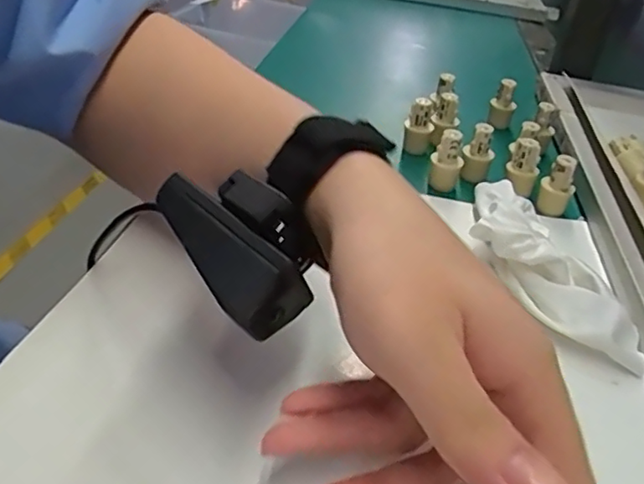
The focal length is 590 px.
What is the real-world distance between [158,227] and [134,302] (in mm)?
64

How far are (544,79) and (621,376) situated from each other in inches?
15.59

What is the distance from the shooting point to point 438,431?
16.6cm

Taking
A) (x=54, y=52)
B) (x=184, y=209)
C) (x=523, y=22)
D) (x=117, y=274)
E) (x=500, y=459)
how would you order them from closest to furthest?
(x=500, y=459) < (x=184, y=209) < (x=54, y=52) < (x=117, y=274) < (x=523, y=22)

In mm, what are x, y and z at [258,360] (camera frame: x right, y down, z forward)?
(-28, 53, 276)

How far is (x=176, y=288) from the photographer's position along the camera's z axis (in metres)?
0.315

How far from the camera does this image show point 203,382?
10.49 inches

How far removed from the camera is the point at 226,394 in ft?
0.855

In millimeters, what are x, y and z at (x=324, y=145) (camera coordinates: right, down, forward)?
(1, -38, 229)

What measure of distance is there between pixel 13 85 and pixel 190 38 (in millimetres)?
86

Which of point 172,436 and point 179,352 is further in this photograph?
point 179,352

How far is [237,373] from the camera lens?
0.270 metres

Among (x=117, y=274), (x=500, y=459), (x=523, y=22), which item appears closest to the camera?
(x=500, y=459)

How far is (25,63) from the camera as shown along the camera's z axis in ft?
0.910

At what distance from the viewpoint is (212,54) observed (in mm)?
308

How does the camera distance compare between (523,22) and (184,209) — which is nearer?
(184,209)

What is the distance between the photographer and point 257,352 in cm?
27.9

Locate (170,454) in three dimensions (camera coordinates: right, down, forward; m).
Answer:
(-0.056, 0.079, 0.234)

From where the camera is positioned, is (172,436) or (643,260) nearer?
(172,436)

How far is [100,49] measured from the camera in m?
0.292

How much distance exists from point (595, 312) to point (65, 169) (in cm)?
97.5

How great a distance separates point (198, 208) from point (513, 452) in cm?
14.0

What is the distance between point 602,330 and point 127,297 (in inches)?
9.29
